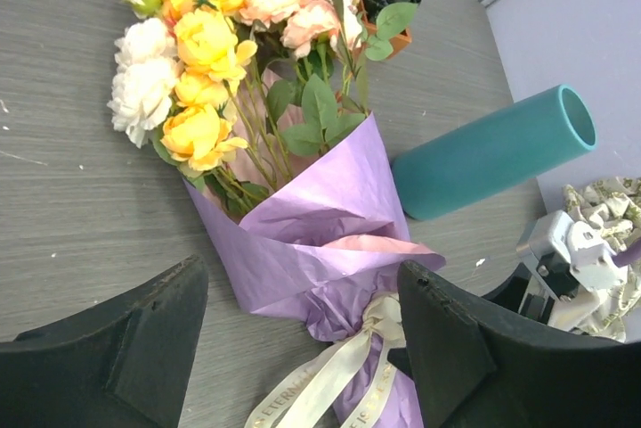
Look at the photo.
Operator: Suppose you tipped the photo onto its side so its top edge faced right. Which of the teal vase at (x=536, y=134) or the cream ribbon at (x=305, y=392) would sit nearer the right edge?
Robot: the teal vase
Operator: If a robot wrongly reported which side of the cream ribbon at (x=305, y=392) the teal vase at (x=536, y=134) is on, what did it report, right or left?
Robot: left
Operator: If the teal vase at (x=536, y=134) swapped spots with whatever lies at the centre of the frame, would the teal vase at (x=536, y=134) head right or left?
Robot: left
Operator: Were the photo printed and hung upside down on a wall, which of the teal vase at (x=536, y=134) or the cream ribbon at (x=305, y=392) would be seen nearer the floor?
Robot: the teal vase
